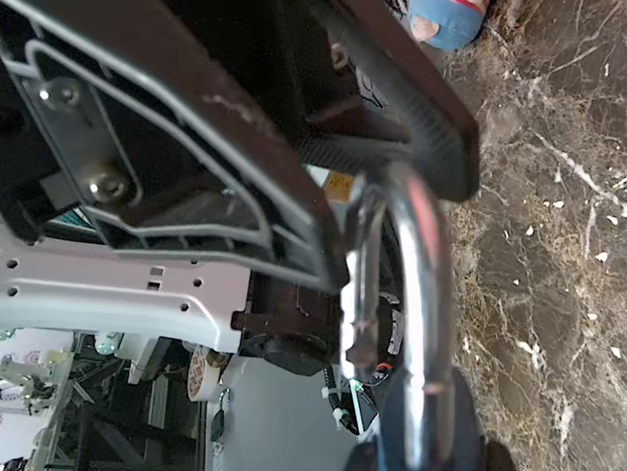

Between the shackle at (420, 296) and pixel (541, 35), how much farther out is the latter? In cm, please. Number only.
35.0
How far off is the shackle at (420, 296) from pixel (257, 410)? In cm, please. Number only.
75.7
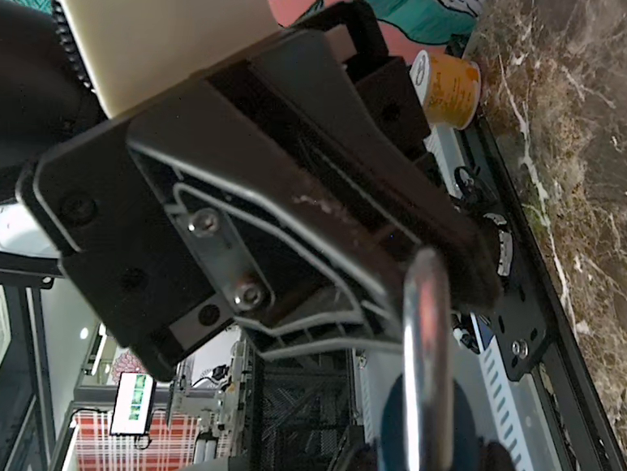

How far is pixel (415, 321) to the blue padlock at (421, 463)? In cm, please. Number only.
1.7
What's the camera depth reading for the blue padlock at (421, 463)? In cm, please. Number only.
7.3
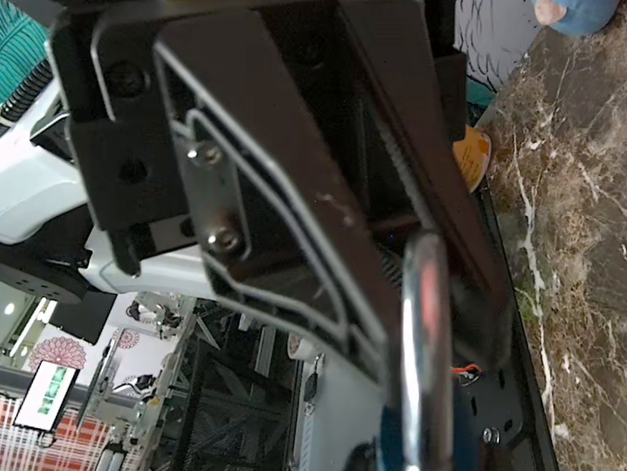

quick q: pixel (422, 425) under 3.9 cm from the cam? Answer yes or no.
no
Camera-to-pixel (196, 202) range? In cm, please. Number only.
13.4
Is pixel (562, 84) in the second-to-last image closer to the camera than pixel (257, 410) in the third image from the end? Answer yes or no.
yes
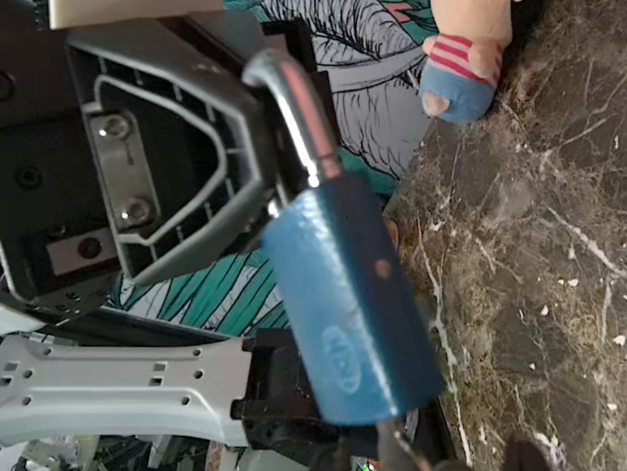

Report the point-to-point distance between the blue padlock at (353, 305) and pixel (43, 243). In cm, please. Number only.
11.3
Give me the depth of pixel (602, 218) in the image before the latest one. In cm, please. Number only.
37.9
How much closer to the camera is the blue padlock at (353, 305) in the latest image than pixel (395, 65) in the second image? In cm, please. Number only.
7.8
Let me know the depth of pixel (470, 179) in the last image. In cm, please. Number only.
51.9
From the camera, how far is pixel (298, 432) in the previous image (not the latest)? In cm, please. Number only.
92.0
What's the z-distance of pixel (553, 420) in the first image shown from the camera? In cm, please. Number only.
33.6
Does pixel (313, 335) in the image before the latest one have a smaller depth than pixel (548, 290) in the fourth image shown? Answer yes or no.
yes
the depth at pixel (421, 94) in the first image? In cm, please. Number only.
8.8
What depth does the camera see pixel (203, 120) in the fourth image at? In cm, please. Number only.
11.3
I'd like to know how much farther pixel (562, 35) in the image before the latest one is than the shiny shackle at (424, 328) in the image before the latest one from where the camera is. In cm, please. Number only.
43.2
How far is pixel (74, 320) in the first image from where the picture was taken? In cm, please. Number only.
43.5
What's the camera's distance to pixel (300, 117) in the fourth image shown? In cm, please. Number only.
9.7
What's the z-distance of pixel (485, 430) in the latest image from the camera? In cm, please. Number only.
40.6
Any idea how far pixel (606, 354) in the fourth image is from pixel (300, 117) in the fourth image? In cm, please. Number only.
29.6
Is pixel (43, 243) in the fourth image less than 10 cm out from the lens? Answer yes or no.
no
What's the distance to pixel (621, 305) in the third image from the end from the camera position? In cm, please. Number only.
32.2
